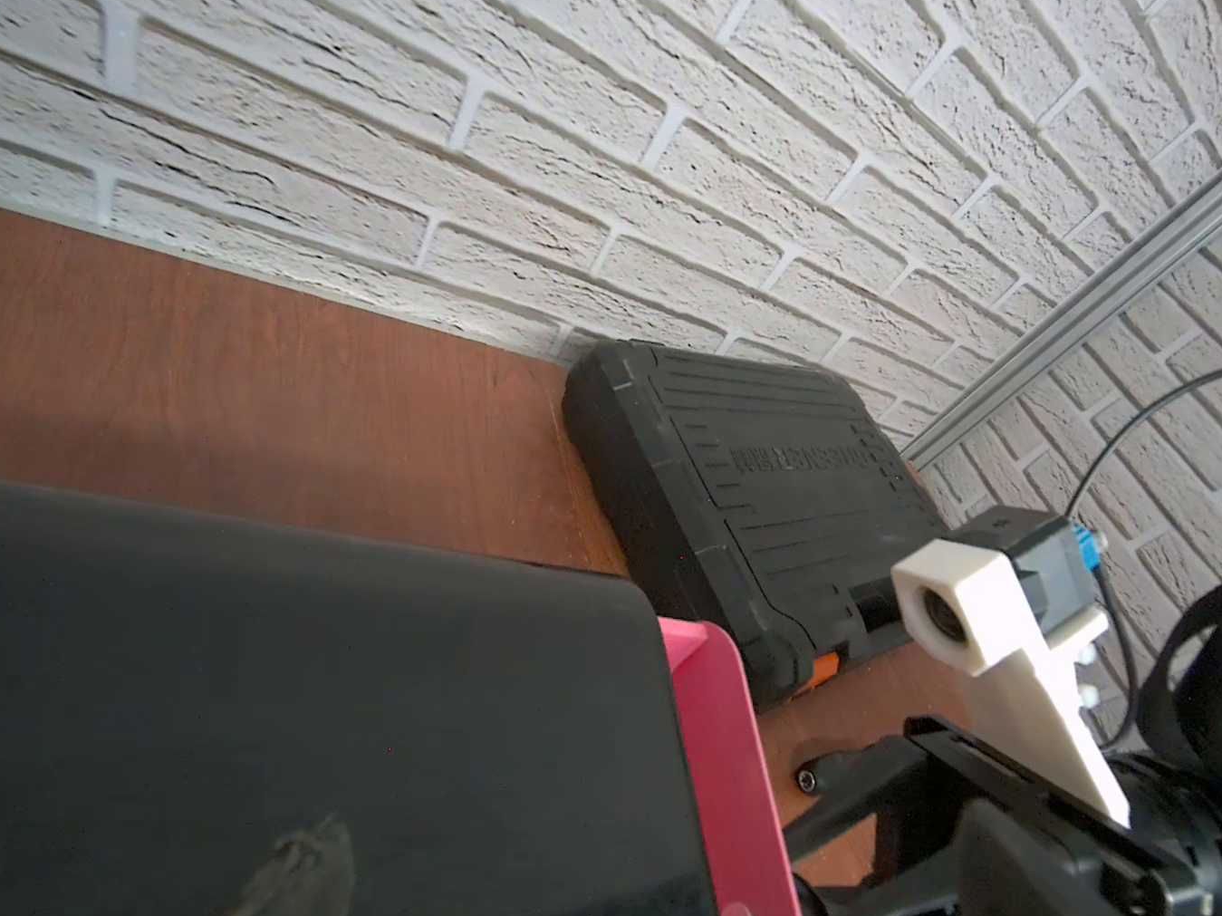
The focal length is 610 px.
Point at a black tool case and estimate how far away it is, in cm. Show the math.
Position in the image: (766, 504)
Edges: (651, 344), (861, 659)
Apparent size = √((861 − 651)² + (659 − 344)²) = 379 px
True size ≈ 26.9 cm
Depth = focal length × true size / apparent size = 610 × 26.9 / 379 = 43.3 cm
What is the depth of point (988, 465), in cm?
83.0
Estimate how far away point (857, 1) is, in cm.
41.2
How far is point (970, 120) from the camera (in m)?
0.508
